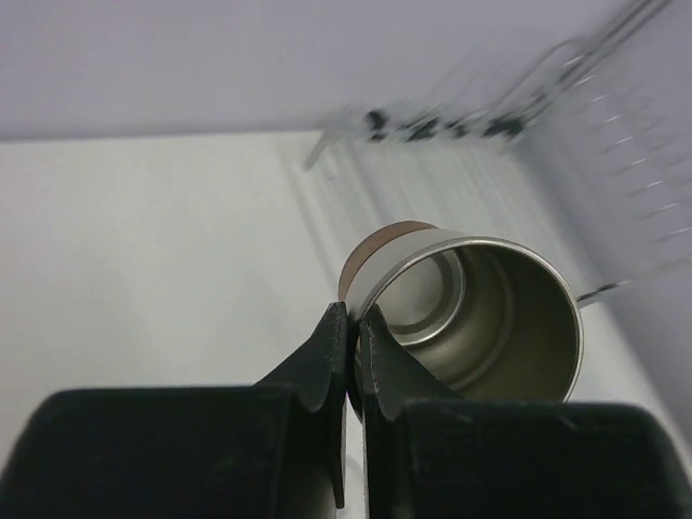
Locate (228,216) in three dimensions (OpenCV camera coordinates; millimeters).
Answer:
(-132, -47, 453)

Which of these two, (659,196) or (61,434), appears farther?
(659,196)

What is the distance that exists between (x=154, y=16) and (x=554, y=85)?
0.65m

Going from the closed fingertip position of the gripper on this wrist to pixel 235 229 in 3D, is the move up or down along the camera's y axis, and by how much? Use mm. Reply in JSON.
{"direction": "up", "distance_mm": 52}

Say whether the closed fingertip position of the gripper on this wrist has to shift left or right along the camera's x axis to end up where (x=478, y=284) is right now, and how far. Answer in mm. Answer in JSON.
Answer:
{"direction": "right", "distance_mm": 53}

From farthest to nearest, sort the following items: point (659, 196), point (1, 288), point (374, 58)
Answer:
point (659, 196)
point (374, 58)
point (1, 288)

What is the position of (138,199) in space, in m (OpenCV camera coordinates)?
(-0.212, -0.060, 0.418)

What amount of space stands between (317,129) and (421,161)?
0.532 ft

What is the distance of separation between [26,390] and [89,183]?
19.3 centimetres

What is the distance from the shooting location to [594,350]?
618mm

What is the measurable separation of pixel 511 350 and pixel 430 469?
0.494ft

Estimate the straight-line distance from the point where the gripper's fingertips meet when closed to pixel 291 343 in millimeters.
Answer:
291

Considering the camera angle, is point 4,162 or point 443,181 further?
point 443,181

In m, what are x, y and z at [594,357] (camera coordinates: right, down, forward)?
(0.355, 0.142, 0.612)

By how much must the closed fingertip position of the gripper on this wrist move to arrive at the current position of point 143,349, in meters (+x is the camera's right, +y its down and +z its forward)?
(-0.183, 0.059, 0.217)

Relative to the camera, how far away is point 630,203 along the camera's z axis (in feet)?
2.32

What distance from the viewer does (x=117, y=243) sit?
392mm

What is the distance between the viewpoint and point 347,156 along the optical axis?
562mm

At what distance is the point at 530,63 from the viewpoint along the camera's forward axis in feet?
2.15

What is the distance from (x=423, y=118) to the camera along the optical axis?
64.8cm

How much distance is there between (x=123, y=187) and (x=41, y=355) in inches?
6.72

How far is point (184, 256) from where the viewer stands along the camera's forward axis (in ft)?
1.36

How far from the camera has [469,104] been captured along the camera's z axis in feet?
2.28

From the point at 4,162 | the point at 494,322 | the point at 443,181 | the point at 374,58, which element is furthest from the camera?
the point at 443,181

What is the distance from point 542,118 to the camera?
789 millimetres

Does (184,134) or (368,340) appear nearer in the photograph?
(368,340)

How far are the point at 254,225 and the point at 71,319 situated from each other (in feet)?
0.63
